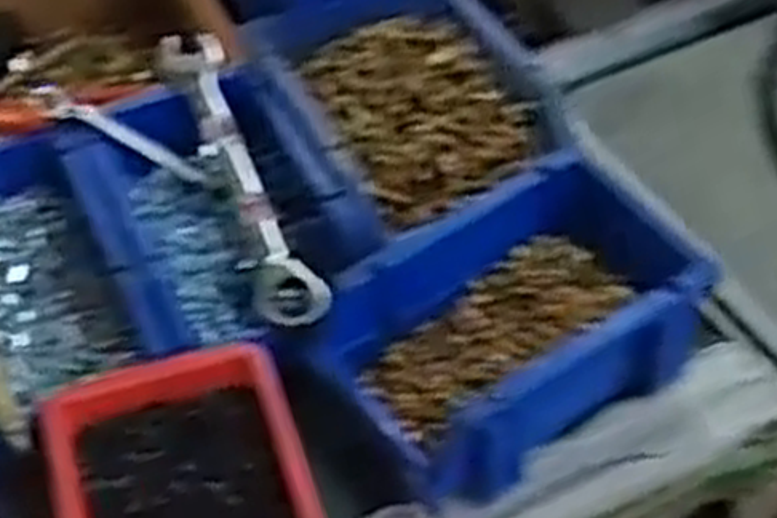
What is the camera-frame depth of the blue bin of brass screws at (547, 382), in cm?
57.3
